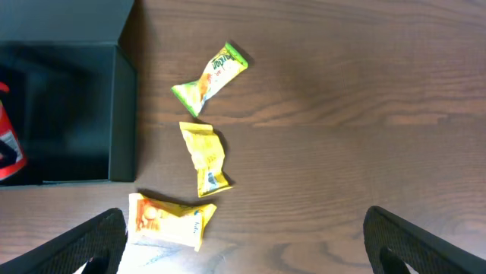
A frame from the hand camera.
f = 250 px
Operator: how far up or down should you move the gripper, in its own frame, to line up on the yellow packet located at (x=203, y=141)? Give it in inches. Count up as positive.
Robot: -3.3
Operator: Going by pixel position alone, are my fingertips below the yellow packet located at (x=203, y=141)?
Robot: Yes.
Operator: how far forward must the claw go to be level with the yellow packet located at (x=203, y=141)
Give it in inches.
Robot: 9.8
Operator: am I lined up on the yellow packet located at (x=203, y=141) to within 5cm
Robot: No.
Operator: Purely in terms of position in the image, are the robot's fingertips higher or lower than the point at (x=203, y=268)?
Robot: Higher.
